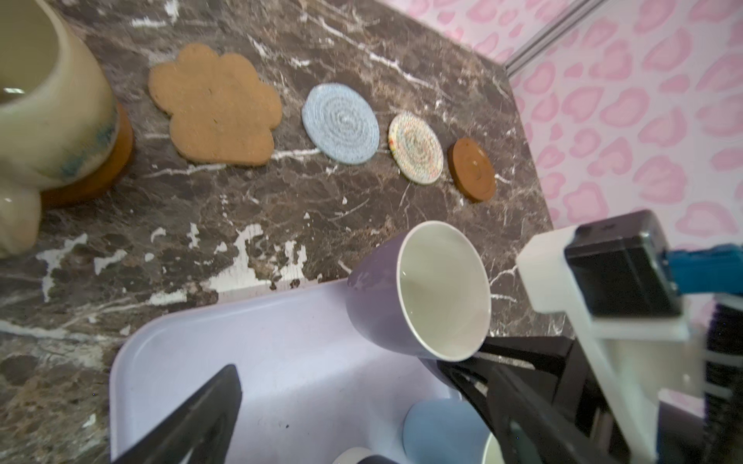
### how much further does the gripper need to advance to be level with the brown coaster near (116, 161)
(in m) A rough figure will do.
That'd be 0.14 m.

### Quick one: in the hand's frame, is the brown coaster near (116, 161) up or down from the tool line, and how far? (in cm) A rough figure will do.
Go 4 cm up.

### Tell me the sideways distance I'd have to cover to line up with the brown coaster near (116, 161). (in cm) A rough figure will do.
Estimate: 19 cm to the left.

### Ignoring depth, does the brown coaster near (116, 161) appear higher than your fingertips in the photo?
Yes.

